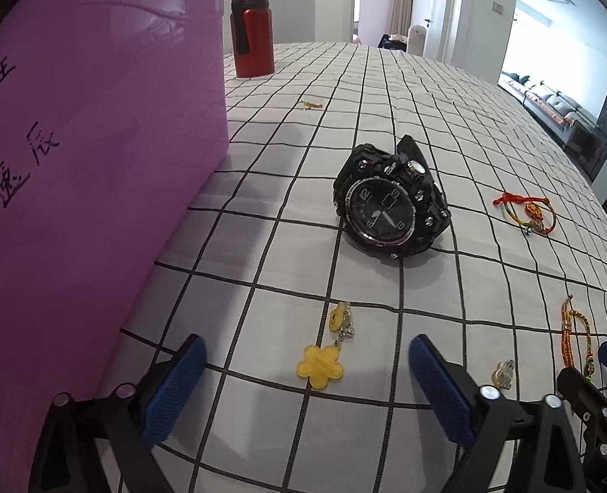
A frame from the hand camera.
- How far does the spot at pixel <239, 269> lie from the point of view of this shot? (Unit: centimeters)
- 13.9 centimeters
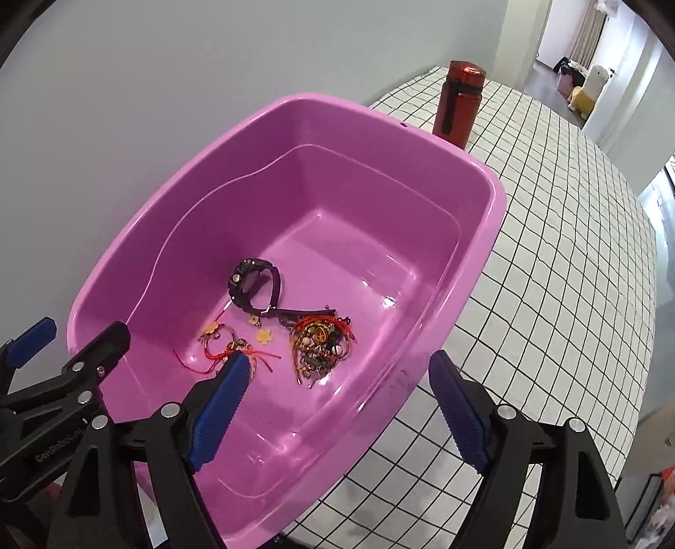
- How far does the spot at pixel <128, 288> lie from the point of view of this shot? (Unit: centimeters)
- 20.4 centimeters
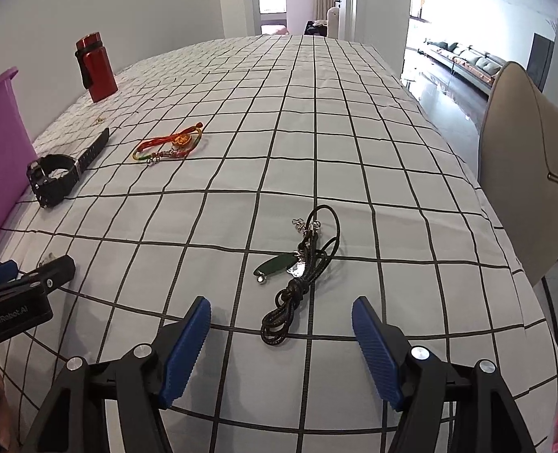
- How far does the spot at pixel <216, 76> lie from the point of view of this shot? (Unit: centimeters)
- 38.4 centimeters
